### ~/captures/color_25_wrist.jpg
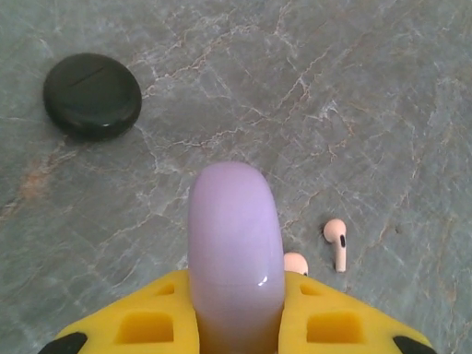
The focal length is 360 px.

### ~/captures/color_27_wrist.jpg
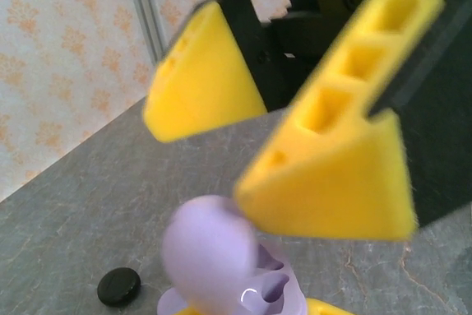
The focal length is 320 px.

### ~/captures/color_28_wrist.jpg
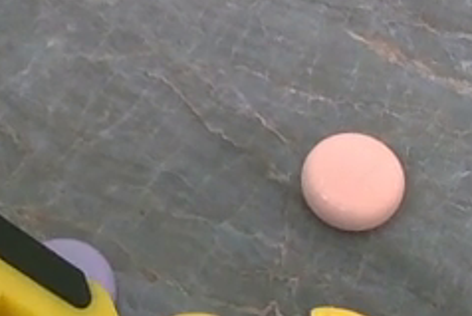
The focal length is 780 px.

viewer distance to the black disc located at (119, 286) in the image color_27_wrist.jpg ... 14.9 in
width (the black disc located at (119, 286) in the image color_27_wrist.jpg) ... 2.0 in
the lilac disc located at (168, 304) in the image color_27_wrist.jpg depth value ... 14.0 in
